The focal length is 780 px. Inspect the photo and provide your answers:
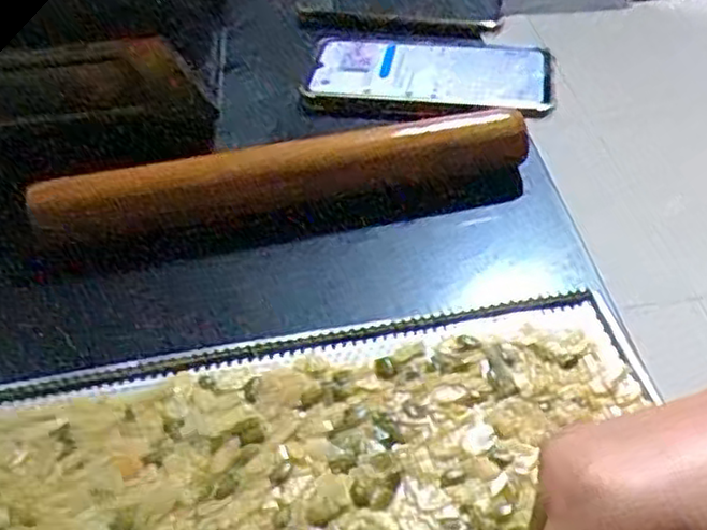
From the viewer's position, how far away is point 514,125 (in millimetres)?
446

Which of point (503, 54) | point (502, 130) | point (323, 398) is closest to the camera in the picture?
point (323, 398)

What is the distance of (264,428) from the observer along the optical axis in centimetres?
33.5

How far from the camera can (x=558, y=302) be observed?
1.256ft

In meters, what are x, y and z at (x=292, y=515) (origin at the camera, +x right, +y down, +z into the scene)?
(-0.024, 0.098, 0.306)

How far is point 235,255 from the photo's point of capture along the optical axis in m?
0.428

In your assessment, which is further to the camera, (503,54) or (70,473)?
(503,54)

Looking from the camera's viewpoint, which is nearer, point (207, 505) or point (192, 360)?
point (207, 505)

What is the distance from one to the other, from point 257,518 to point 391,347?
10.3cm

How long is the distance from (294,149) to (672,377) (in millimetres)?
2209

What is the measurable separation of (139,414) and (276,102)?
0.843ft

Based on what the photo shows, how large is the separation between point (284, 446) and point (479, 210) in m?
0.188

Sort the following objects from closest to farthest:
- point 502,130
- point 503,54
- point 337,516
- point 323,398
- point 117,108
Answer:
point 337,516 < point 323,398 < point 502,130 < point 117,108 < point 503,54

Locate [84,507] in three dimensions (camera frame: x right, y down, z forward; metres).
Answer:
(-0.108, 0.097, 0.316)

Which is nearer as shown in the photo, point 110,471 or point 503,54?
point 110,471

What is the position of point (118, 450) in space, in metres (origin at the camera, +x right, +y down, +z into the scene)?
(-0.099, 0.079, 0.333)

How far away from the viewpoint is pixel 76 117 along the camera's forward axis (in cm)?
49.1

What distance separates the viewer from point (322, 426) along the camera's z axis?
33.5 centimetres

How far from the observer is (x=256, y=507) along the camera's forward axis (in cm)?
30.9

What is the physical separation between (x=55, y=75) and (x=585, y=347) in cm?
33.4

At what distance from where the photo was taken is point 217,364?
364mm

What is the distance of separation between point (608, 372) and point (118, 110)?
335 mm

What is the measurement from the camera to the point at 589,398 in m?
0.338
